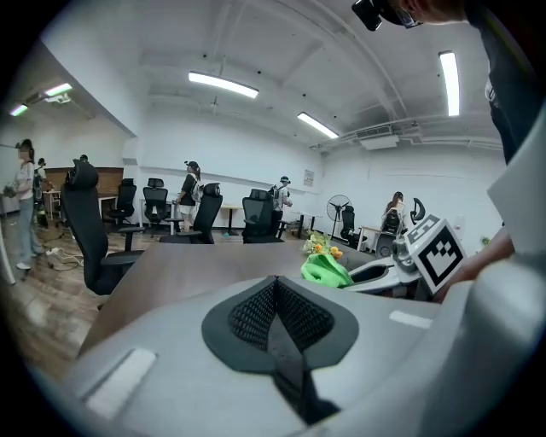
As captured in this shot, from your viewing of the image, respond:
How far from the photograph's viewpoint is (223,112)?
2.512 m

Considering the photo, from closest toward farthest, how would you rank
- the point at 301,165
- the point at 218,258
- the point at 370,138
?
the point at 218,258
the point at 370,138
the point at 301,165

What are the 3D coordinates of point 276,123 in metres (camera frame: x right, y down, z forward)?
(0.083, -2.467, 3.020)

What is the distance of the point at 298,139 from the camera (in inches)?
143.72

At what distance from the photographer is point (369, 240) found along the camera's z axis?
280.6 centimetres

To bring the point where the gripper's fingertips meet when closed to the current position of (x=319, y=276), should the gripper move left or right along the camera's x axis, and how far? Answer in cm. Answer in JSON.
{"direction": "right", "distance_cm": 5.8}

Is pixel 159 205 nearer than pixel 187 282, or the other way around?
pixel 187 282

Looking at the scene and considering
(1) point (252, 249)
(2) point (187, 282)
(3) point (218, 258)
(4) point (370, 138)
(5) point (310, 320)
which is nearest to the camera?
(5) point (310, 320)

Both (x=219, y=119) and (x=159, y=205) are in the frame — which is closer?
(x=159, y=205)

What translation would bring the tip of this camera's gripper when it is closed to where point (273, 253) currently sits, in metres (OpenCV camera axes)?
(-0.010, 0.136, 0.518)

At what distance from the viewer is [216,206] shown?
1.317 m

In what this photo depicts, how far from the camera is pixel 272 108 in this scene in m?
2.518

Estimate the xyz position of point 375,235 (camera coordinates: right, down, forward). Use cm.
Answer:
(253.2, 49.6, 268.7)

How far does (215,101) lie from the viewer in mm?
1944

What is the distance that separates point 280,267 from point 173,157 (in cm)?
331.5

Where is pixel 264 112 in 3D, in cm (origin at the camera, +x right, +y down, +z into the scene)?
(-23.6, -251.2, 263.7)

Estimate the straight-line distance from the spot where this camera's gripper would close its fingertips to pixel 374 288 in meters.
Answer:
0.135

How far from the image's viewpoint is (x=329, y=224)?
3998 mm

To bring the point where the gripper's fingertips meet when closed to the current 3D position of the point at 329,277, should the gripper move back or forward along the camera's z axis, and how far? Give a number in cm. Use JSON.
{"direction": "forward", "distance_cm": 6.2}

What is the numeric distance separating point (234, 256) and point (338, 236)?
3777 millimetres

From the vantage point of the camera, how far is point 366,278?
19.2cm

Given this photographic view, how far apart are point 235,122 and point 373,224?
14.597ft

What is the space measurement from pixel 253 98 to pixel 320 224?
13.432 ft

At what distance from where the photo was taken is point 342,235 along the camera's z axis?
2859mm

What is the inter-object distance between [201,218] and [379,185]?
3.954 meters

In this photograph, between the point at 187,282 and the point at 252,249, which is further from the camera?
the point at 252,249

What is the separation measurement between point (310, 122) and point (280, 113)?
0.933 metres
